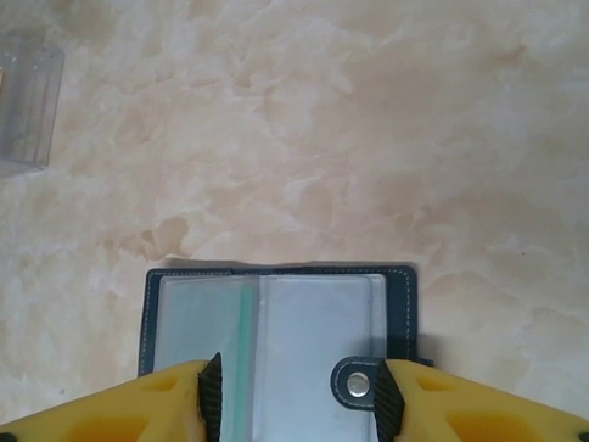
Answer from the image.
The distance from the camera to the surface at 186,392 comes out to 7.7 centimetres.
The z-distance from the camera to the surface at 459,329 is 20.7 centimetres.
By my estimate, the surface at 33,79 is 42.1 centimetres from the camera.
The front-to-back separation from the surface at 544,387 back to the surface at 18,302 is 17.7 centimetres.
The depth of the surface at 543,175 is 20.2 centimetres.
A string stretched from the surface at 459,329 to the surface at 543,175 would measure 7.5 centimetres.
